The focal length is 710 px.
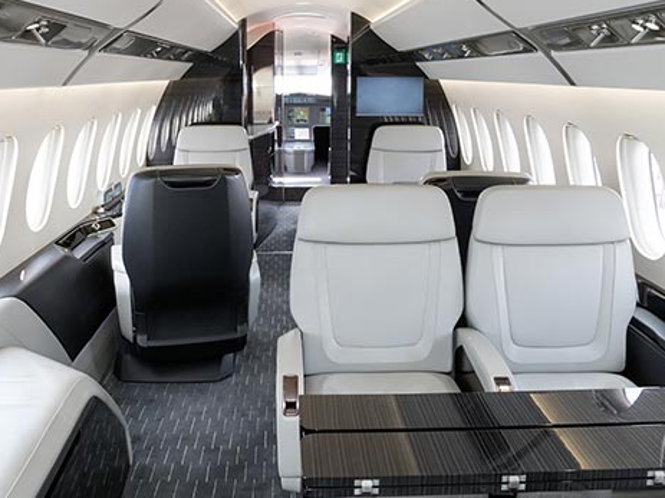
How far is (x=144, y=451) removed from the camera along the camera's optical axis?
4.01m

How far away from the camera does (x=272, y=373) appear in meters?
5.10

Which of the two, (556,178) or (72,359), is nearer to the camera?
(72,359)

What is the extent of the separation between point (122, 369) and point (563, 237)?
10.3 ft

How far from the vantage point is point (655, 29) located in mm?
2634

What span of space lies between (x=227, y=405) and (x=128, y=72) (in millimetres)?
2778

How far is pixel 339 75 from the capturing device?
9.59 m

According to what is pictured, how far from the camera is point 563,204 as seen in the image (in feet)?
11.2

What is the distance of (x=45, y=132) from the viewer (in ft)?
15.1

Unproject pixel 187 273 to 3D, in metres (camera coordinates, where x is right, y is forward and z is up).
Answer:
(-0.92, 4.49, -0.15)

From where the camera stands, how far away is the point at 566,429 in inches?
85.6

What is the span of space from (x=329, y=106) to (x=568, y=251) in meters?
6.88

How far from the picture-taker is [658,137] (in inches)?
148

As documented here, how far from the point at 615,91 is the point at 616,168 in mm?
569

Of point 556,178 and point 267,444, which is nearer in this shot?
point 267,444

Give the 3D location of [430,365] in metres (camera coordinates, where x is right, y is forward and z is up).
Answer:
(0.47, 3.47, -0.56)

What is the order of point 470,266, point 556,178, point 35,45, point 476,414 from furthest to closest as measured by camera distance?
1. point 556,178
2. point 470,266
3. point 35,45
4. point 476,414

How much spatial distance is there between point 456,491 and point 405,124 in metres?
7.89

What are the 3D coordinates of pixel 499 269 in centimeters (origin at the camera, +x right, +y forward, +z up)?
(79, 343, -9)

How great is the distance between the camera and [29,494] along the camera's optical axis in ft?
7.90

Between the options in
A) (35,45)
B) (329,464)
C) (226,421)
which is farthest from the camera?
(226,421)

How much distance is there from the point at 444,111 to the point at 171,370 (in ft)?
19.2
